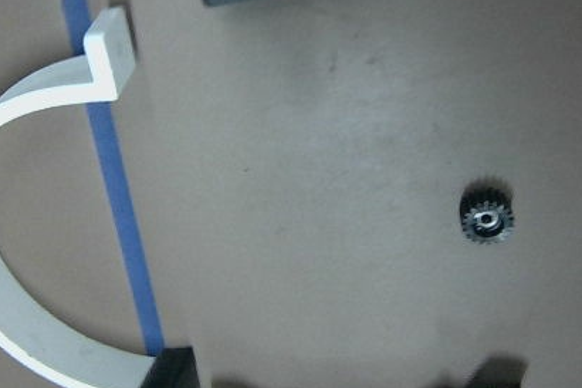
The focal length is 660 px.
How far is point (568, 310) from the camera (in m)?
0.297
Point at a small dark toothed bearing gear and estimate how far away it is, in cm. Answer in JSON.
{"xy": [487, 219], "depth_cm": 26.9}
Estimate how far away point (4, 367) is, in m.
0.330
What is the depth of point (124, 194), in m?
0.280
